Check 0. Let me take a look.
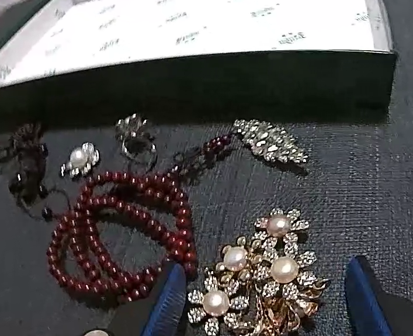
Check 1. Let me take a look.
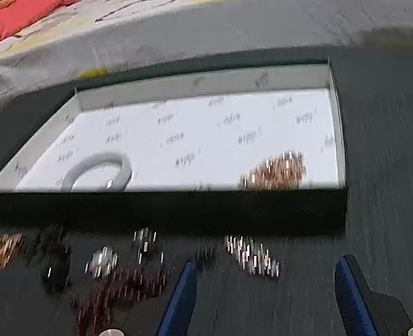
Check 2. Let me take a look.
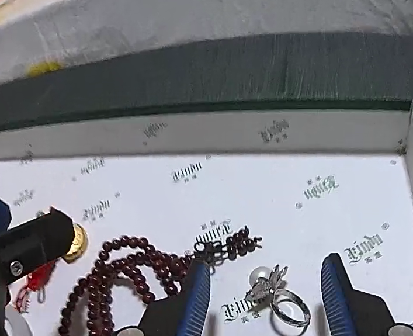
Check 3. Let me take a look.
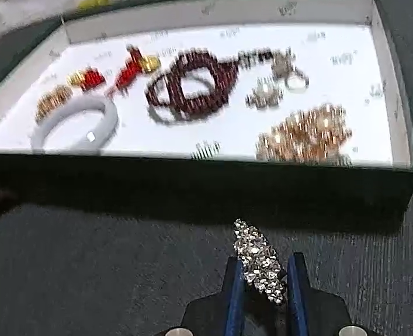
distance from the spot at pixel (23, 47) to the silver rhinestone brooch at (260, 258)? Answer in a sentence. They're about 0.476m apart.
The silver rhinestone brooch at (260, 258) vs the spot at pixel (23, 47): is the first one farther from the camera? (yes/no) no
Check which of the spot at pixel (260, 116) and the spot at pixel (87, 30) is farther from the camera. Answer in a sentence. The spot at pixel (87, 30), it's more distant.
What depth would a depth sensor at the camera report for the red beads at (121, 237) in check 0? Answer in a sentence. The camera is 0.155m from the red beads at (121, 237) in check 0.
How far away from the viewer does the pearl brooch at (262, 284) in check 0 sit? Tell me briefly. Roughly 0.122m.
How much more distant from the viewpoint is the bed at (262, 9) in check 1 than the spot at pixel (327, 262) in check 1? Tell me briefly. About 0.367m.
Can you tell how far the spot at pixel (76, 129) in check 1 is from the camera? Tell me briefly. About 0.425m from the camera.
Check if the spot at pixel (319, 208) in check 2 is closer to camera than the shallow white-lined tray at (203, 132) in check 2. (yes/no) yes
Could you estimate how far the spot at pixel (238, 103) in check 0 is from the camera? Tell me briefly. Close to 0.183m.
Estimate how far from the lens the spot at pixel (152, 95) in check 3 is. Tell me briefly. Estimated at 0.243m.
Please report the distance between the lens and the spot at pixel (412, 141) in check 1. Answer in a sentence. The depth is 0.267m.
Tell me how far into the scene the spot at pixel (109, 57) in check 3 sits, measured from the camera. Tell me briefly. Approximately 0.326m.
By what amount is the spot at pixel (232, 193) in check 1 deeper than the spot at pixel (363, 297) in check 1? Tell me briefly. Approximately 0.131m.
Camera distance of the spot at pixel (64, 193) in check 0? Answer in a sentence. I'd estimate 0.184m.
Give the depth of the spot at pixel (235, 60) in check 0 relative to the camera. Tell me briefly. 0.160m, roughly.
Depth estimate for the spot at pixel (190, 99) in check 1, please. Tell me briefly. Looks like 0.416m.
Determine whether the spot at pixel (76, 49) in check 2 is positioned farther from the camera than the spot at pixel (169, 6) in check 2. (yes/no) yes
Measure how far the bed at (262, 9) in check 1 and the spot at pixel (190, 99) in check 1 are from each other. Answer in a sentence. I get 0.263m.
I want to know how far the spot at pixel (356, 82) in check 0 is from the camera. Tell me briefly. Maybe 0.153m.
